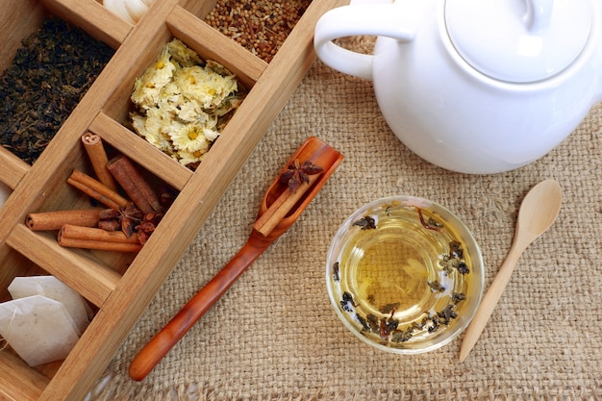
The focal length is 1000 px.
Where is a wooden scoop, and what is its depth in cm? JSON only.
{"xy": [256, 244], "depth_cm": 64.6}
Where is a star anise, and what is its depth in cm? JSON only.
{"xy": [121, 219], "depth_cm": 62.3}
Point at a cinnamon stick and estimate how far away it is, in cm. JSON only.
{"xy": [97, 238], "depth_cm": 61.4}
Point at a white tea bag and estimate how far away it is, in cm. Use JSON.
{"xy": [53, 293], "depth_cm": 61.4}
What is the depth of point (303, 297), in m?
0.657
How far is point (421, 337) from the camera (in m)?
0.637
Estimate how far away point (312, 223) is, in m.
0.661
